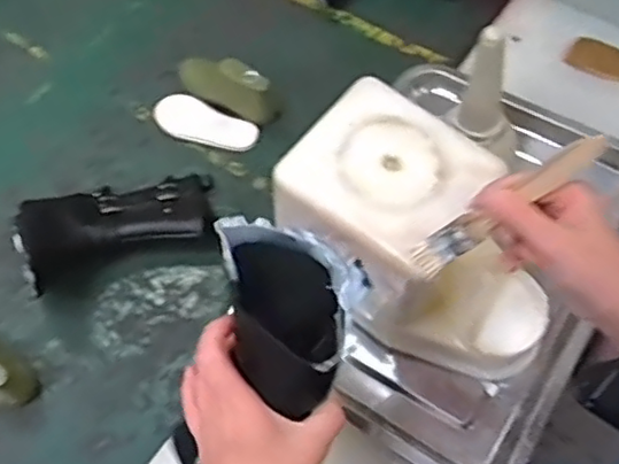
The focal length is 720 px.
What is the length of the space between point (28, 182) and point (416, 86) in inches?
18.66

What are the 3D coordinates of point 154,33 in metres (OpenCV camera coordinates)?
(-0.200, -0.256, 0.932)

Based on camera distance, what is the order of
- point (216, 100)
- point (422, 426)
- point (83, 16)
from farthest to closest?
point (83, 16) > point (216, 100) > point (422, 426)

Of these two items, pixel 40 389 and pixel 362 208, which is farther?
pixel 40 389

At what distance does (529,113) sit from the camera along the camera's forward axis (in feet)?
2.54

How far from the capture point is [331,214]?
0.55 m

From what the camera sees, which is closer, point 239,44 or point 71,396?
point 71,396

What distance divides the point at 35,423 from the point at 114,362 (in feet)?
0.34

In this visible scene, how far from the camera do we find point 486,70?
0.63 meters

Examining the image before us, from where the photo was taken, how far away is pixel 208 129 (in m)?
0.87

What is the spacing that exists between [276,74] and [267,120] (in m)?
0.07

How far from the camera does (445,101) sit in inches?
31.58

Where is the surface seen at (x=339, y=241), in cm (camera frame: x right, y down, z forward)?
(2.4, 0.8, 58.8)

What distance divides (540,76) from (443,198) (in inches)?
15.68

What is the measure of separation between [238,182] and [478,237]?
15.86 inches

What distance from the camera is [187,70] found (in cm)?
86.5

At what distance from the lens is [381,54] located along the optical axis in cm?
89.8

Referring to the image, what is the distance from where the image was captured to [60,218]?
2.385ft

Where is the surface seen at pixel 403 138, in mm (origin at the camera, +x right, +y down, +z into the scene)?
(75, -75, 576)

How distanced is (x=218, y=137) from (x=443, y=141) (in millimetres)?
361

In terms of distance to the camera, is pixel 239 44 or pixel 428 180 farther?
pixel 239 44

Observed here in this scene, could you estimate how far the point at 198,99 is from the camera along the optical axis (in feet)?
2.85

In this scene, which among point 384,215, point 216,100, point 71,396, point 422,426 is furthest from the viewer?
point 216,100
